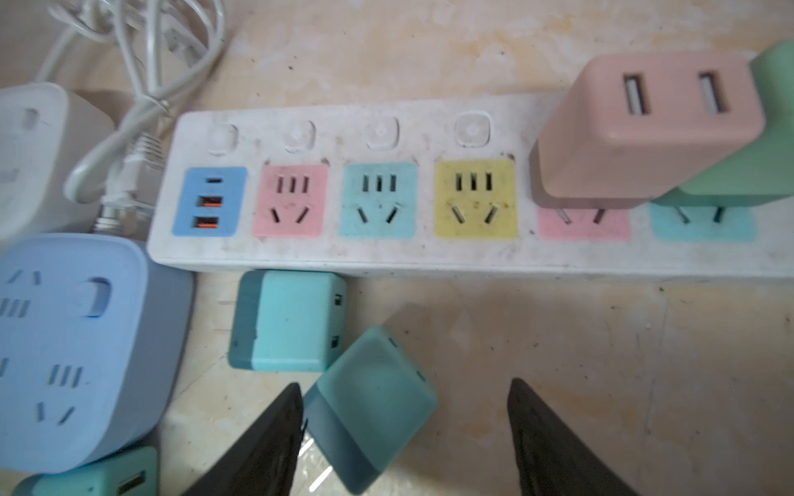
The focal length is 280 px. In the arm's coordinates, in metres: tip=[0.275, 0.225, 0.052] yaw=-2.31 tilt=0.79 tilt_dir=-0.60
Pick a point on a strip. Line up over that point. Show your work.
Strip: at (387, 253)
Where the gripper would land: (404, 391)
Error right in the image ≈ -0.006 m
Error up in the image ≈ 0.051 m
Image right, in the arm's axes = (cos(yaw), sin(yaw)) = (cos(-2.31), sin(-2.31)) = (-0.674, -0.739)
Image up, in the arm's axes = (-sin(yaw), cos(yaw)) = (0.739, -0.674)
Move = error right × image right + error up × image up = -0.006 × (-0.674, -0.739) + 0.051 × (0.739, -0.674) = (0.042, -0.030) m
Goal = tip + move = (0.275, 0.225) + (0.042, -0.030) = (0.317, 0.195) m
Length of the move = √(0.042² + (-0.030)²) = 0.052 m
Lined up already (within 0.02 m)? 0.052 ≥ 0.02, so no
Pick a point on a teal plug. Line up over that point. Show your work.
Teal plug: at (369, 408)
Where the gripper would land: (404, 391)
Error right in the image ≈ -0.014 m
Error up in the image ≈ -0.006 m
Image right, in the arm's axes = (cos(yaw), sin(yaw)) = (cos(-2.31), sin(-2.31)) = (-0.674, -0.739)
Image up, in the arm's axes = (-sin(yaw), cos(yaw)) = (0.739, -0.674)
Move = error right × image right + error up × image up = -0.014 × (-0.674, -0.739) + (-0.006) × (0.739, -0.674) = (0.005, 0.014) m
Goal = tip + move = (0.275, 0.225) + (0.005, 0.014) = (0.280, 0.239) m
Length of the move = √(0.005² + 0.014²) = 0.015 m
Lined up already (within 0.02 m)? 0.015 < 0.02, so yes
